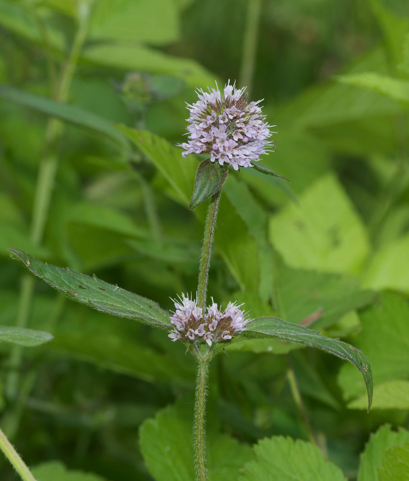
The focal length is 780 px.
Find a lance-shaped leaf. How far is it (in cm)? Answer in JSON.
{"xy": [96, 292], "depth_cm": 17.4}
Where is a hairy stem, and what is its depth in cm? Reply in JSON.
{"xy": [207, 249], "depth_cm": 17.4}
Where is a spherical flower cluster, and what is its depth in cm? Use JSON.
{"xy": [226, 128], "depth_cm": 17.5}
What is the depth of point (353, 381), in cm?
22.4
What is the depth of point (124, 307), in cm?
17.3
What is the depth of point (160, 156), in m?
0.223
